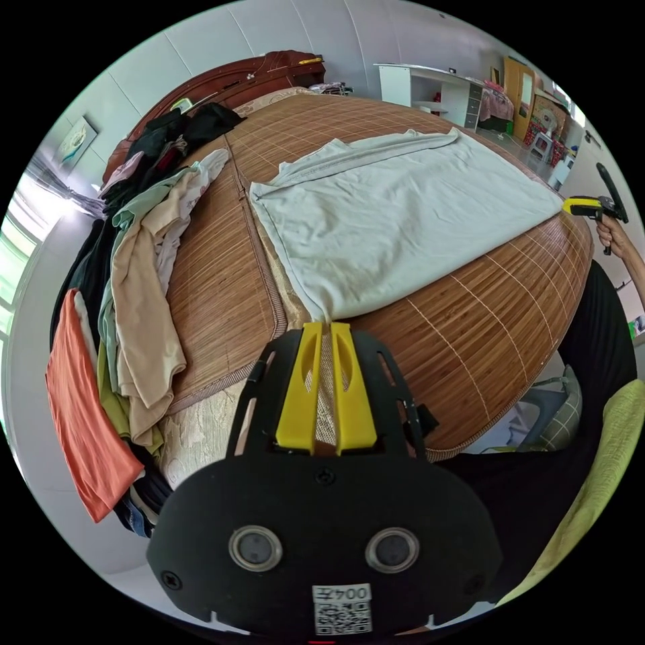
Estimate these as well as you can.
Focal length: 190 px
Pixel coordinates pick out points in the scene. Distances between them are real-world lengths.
* **the spot at (228, 315) / the spot at (326, 210) distance:** 19.6 centimetres.
* **greater camera distance (the spot at (384, 232), the spot at (240, 197)):** The spot at (240, 197).
* **foreground pick, the spot at (326, 210) vs the spot at (208, 226):** The spot at (326, 210).
* **the spot at (228, 315) camera depth:** 22.9 centimetres.
* **range to the spot at (453, 423):** 12.3 centimetres.
